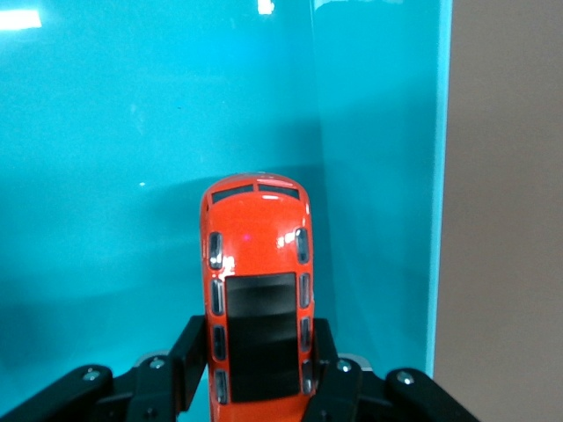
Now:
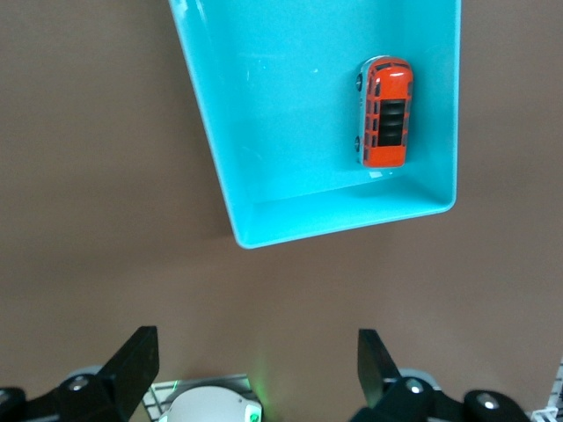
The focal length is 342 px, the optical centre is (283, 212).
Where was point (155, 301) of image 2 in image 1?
out of view
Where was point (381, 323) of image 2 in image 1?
out of view
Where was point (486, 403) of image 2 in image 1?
on the gripper
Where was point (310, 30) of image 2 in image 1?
[108, 111]
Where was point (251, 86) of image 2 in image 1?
out of view
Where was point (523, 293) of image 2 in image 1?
out of view
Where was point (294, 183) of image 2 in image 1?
hidden
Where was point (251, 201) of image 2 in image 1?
out of view
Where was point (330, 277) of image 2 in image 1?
out of view
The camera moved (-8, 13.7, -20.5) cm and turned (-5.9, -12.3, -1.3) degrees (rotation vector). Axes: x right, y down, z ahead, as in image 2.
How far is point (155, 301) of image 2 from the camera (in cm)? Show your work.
Same point in image 1: out of view, so can't triangulate
Depth by eye ~ 51.9 cm
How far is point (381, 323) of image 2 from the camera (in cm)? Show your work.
Same point in image 1: out of view, so can't triangulate
Depth by eye ~ 56.1 cm
